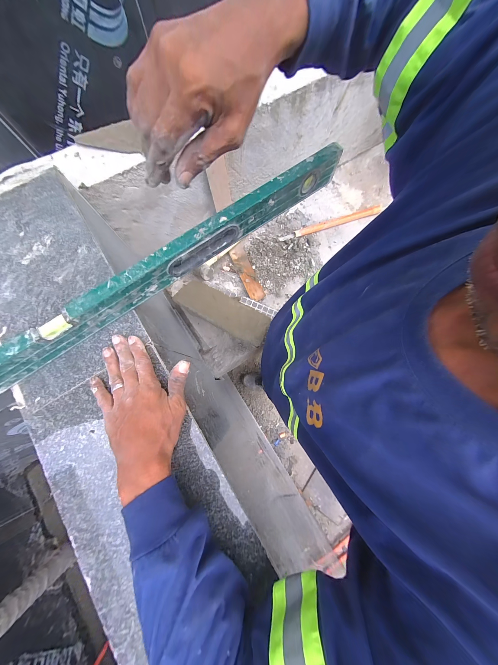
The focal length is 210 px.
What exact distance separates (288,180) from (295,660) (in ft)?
1.667

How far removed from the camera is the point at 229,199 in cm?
72.5

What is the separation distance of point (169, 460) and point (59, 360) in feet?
0.776

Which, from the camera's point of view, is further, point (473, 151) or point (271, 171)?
point (271, 171)

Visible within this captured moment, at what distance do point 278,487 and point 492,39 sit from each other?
5.265ft

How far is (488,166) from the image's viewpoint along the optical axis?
155mm

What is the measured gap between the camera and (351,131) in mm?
806

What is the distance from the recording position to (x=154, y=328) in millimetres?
392

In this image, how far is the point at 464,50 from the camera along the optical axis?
0.578ft

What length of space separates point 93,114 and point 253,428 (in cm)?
196.9

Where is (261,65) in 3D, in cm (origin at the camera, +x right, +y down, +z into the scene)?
(1.1, -21.8, 17.4)

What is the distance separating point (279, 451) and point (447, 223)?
145.4 centimetres

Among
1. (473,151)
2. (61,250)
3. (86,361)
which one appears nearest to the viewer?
(473,151)

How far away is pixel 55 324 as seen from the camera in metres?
0.279

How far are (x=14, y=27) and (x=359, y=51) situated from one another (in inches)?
57.05

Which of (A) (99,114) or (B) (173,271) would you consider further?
(A) (99,114)

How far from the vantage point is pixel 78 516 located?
27.9 cm

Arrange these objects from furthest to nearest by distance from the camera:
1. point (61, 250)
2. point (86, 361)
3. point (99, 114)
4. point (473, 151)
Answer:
point (99, 114) → point (61, 250) → point (86, 361) → point (473, 151)

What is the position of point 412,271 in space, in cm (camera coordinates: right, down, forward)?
(13.8, -5.1, 18.0)

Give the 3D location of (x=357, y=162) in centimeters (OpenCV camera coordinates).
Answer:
(48.0, -75.3, 93.9)

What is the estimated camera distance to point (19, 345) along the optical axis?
0.268 meters

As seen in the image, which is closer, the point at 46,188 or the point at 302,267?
the point at 46,188

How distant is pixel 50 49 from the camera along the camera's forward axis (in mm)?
892
